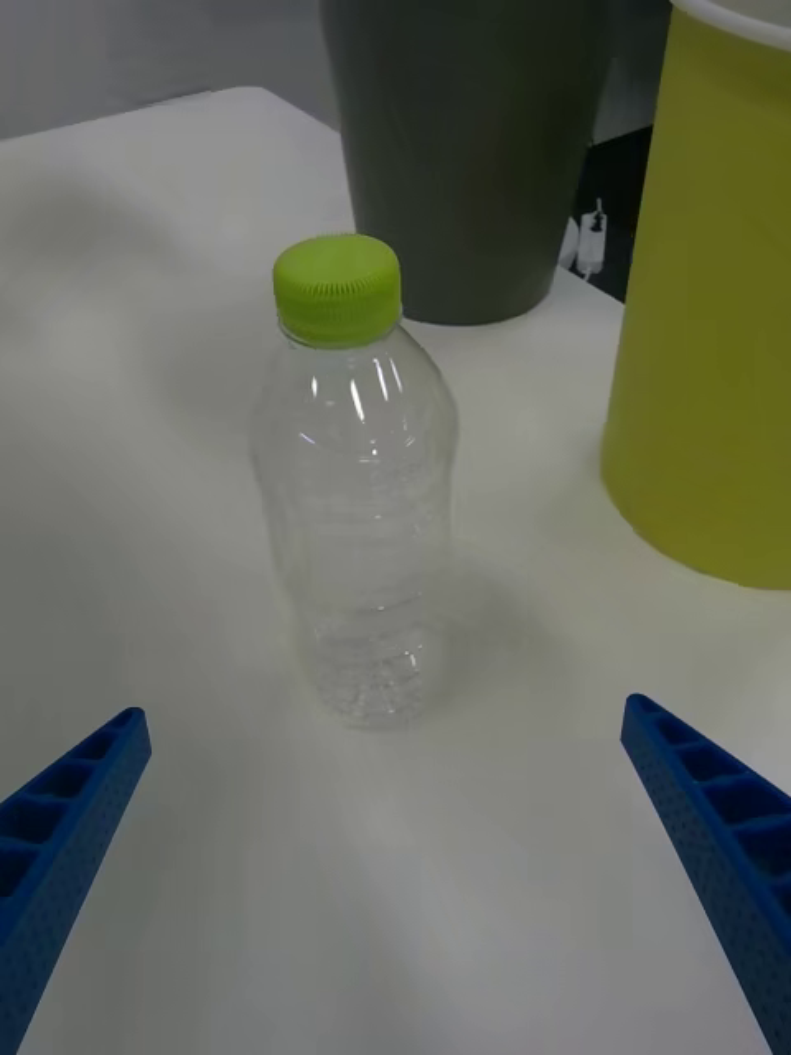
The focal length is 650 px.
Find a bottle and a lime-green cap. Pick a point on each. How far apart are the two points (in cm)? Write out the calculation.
Bottle: at (353, 445), depth ≈ 16.8 cm
Lime-green cap: at (330, 290), depth ≈ 14.7 cm
Offset in the image plane ≈ 3.3 cm
Depth offset = 16.8 − 14.7 = 2.1 cm
Total distance = √(offset in the image plane² + depth offset²) = √(3.3² + 2.1²) = 3.9 cm
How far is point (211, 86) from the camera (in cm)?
164.4
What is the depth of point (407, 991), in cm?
22.8
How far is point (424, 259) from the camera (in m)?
0.463
